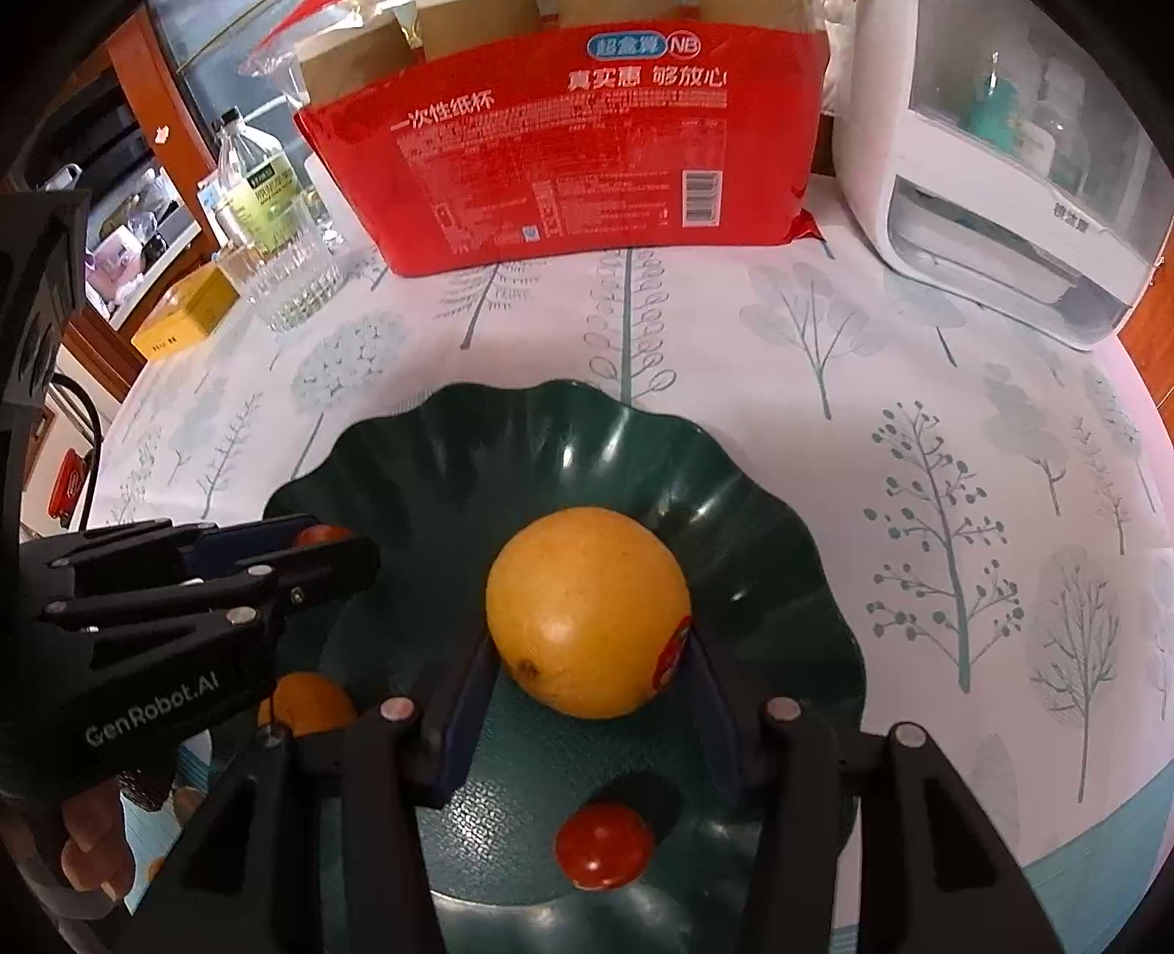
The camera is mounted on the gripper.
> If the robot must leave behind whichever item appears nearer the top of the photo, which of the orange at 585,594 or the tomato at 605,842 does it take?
the tomato
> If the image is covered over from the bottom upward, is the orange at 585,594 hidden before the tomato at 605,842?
no
